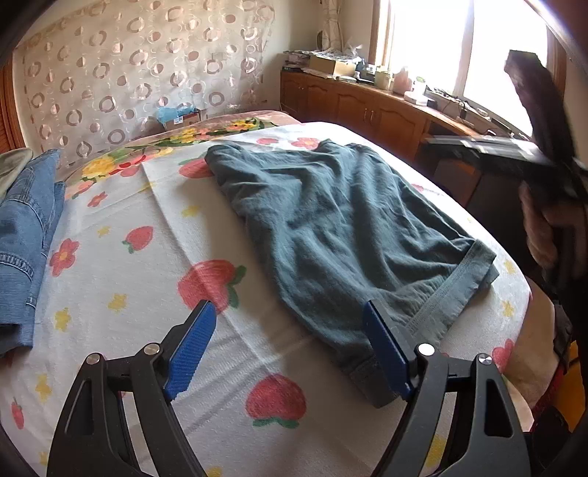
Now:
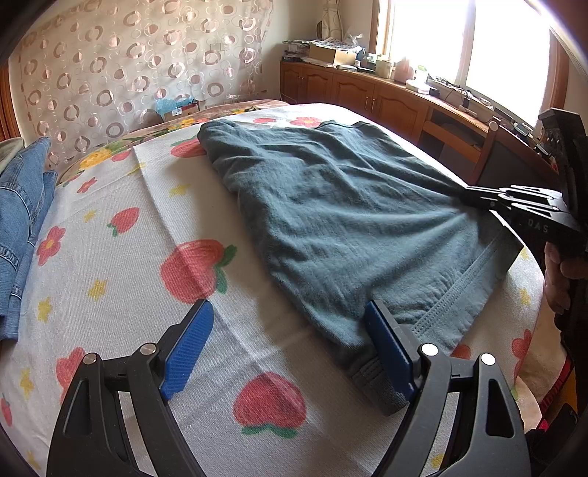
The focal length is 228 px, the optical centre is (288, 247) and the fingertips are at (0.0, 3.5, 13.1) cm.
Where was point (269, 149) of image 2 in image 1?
[272, 173]
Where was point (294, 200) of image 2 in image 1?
[291, 225]
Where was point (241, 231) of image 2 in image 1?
[249, 253]
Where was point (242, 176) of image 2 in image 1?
[249, 202]
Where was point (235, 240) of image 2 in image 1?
[244, 261]
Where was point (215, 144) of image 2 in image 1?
[223, 168]
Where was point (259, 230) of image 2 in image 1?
[265, 253]
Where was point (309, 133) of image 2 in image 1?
[309, 155]
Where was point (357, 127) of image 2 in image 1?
[352, 147]
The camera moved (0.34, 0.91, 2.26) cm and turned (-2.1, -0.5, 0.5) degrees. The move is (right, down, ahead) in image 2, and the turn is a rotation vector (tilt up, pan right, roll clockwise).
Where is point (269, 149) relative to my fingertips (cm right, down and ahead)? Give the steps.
In image 1: (272, 173)
Lens distortion: too large to triangulate
Depth by eye: about 20.0 cm
Right of the camera: about -1.8 cm
Down from the camera: about -9.2 cm
Offset = (right, down, depth) - fingertips = (-1.8, -9.2, 20.0) - (0.0, 3.5, 13.1) = (-1.8, -12.7, 6.9) cm
Between the fingers? no
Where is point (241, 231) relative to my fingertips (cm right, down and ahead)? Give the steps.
In image 1: (249, 253)
Lens distortion: small
With the camera's turn undone = (249, 253) rotated by (2.1, 0.5, -0.5) degrees = (251, 245)
Parallax in y = 245 - 231 = 14 px
Pixels from centre = 245 - 247 = -2 px
Depth = (focal length * move down - pixels from centre * move ahead) / parallax = (228 * 0.91 - (-2) * 2.26) / 14 = (207.48 - (-4.52)) / 14 = 212 / 14 = 15.1 cm
Right of the camera = (x - centre x) * depth / focal length = (241 - 288) * 15.1 / 228 = -3.1 cm
Down from the camera = (y - centre y) * depth / focal length = (231 - 247) * 15.1 / 228 = -1.1 cm
Offset = (right, down, depth) - fingertips = (-3.1, -1.1, 15.1) - (0.0, 3.5, 13.1) = (-3.1, -4.6, 2.0) cm
Between the fingers? no
